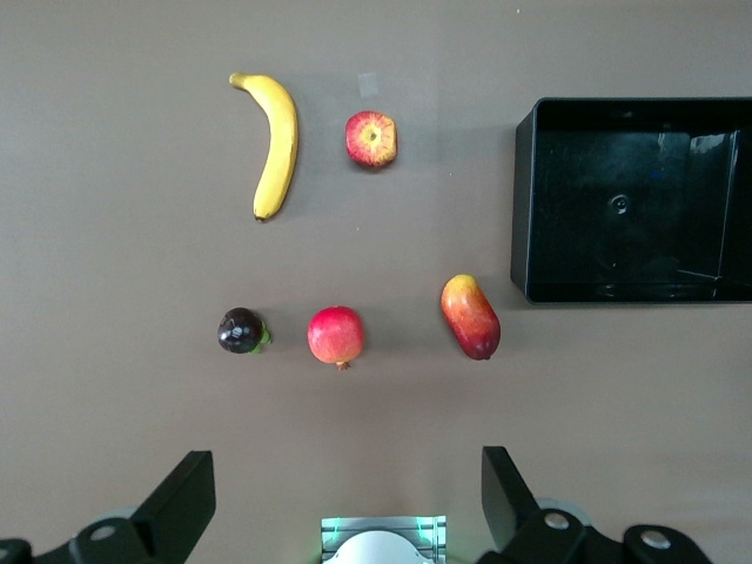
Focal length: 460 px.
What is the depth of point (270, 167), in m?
0.59
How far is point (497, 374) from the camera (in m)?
0.67
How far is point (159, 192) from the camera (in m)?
0.62
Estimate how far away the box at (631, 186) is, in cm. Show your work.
True size ≈ 25.1 cm
Edge pixels: (631, 98), (632, 300)
Size in the image = √((632 − 631)² + (300 − 98)²) = 202 px
Depth = focal length × true size / size in the image = 460 × 25.1 / 202 = 57.2 cm
